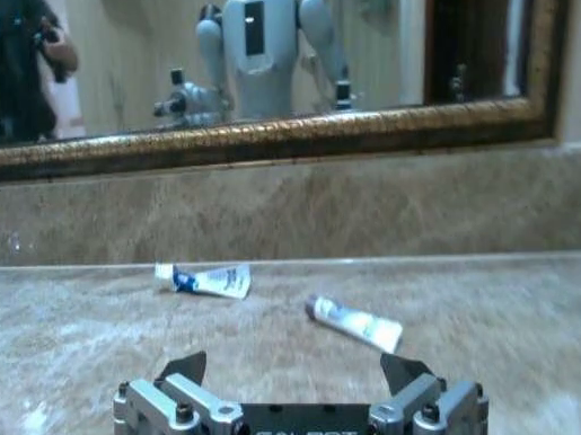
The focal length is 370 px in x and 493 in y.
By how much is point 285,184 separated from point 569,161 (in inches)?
16.08

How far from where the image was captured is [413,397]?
0.14 m

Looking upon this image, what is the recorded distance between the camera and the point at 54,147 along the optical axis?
0.62 meters

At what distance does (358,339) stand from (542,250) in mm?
335

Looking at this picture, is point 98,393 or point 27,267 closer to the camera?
point 98,393

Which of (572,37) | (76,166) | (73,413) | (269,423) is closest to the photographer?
(269,423)

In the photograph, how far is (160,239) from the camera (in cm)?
65.0

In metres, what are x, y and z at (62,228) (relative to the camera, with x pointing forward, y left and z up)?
(0.673, 0.432, -0.015)

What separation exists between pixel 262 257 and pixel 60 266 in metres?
0.40

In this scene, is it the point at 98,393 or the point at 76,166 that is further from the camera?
the point at 76,166

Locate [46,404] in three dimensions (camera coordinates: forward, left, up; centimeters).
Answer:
(36.2, 25.4, -14.6)

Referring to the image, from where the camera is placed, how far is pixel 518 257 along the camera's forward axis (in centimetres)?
56.3

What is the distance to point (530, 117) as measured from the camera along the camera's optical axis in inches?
20.96

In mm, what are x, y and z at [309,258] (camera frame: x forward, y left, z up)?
(618, -31, -53)

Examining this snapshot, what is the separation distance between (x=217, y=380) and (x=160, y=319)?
0.15 metres

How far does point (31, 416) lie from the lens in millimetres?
348

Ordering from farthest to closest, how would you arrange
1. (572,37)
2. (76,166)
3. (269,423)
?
(76,166) → (572,37) → (269,423)

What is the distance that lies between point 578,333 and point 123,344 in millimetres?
522

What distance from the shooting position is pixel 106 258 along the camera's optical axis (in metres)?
0.67

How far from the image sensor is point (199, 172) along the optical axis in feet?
2.04

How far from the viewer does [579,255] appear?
55.0 cm

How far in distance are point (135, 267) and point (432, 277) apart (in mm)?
501
